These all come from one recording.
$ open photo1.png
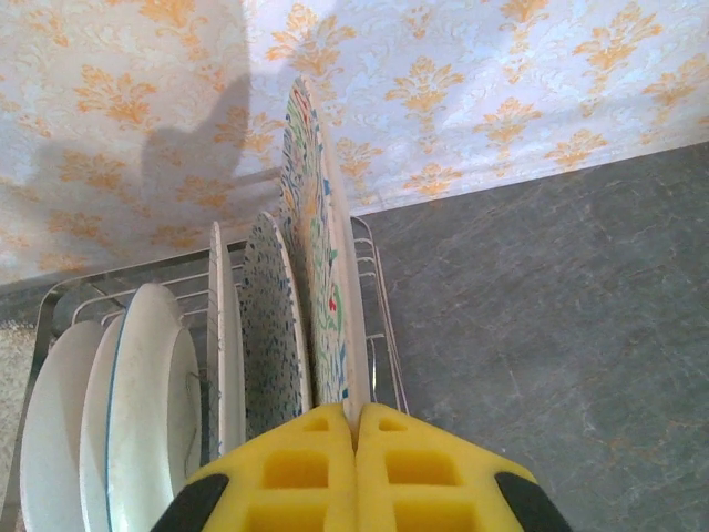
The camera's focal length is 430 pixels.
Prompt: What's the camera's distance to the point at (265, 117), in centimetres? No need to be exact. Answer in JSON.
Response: {"value_cm": 34}

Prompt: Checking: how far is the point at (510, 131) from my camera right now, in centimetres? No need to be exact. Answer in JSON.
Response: {"value_cm": 39}

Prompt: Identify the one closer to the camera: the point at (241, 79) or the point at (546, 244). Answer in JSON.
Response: {"value": "point at (241, 79)"}

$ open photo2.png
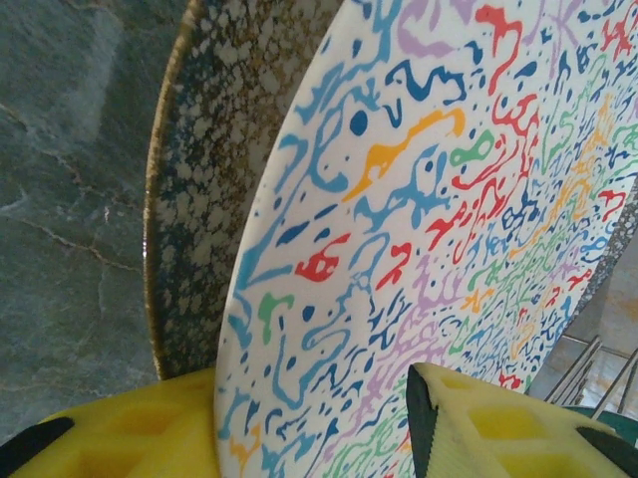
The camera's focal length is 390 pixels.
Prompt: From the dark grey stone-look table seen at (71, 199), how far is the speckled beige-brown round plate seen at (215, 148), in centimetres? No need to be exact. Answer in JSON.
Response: {"value_cm": 3}

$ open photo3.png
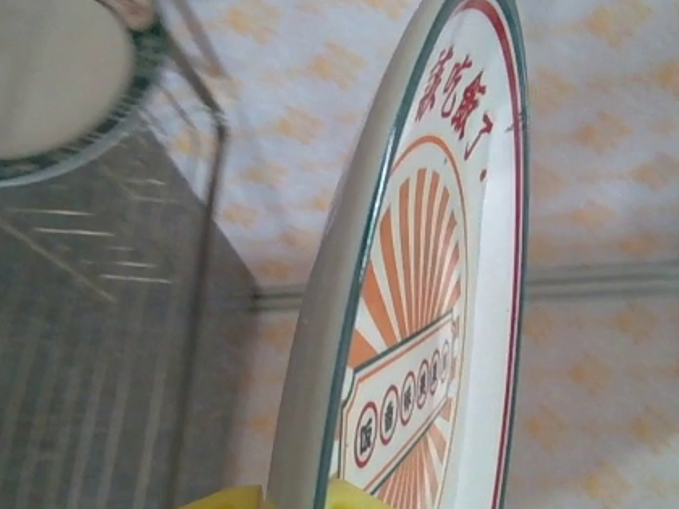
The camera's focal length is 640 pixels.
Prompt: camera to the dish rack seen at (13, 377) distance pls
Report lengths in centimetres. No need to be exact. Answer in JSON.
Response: {"value_cm": 46}

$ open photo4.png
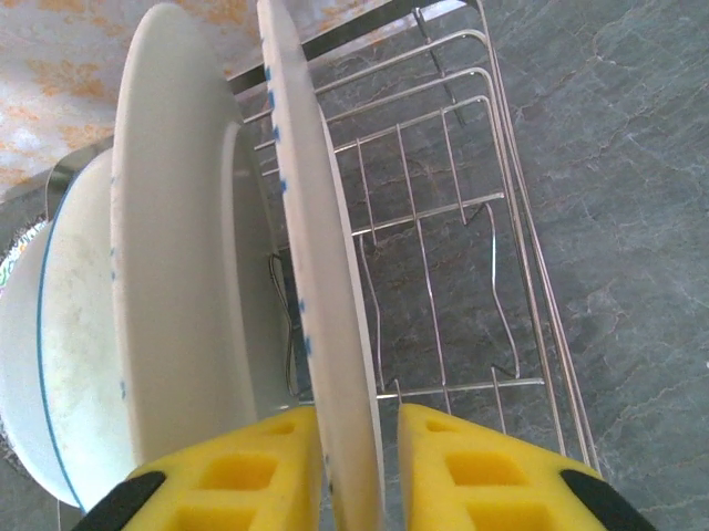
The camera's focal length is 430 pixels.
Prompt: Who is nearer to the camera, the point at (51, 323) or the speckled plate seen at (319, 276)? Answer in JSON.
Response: {"value": "speckled plate seen at (319, 276)"}

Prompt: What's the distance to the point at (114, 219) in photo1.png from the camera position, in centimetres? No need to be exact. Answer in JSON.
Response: {"value_cm": 43}

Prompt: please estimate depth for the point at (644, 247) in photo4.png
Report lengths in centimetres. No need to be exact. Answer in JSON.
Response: {"value_cm": 24}

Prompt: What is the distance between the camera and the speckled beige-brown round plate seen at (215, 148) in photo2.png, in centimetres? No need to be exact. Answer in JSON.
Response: {"value_cm": 7}

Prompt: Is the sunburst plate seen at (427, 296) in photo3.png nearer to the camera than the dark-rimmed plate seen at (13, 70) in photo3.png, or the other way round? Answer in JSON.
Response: {"value": "sunburst plate"}

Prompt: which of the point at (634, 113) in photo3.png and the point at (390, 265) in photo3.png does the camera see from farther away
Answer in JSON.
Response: {"value": "point at (634, 113) in photo3.png"}

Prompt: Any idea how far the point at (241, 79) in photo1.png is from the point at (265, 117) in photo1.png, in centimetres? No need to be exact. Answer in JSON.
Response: {"value_cm": 4}

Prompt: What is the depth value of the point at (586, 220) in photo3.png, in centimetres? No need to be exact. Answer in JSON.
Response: {"value_cm": 81}

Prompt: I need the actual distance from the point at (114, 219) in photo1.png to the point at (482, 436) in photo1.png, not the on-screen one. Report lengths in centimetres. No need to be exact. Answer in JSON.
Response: {"value_cm": 41}

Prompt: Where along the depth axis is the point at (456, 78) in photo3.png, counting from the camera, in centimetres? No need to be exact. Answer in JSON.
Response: {"value_cm": 13}

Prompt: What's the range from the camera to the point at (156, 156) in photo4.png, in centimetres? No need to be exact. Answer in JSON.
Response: {"value_cm": 9}

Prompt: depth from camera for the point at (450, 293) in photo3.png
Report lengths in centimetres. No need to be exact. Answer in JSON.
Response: {"value_cm": 17}

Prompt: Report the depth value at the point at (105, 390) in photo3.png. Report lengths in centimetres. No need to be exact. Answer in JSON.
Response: {"value_cm": 58}

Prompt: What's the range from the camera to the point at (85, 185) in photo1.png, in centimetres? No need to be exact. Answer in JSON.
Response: {"value_cm": 38}

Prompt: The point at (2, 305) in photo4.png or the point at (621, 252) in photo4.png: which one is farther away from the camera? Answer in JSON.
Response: {"value": "point at (621, 252) in photo4.png"}

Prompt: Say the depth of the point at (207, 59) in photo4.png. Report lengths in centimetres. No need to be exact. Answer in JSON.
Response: {"value_cm": 14}

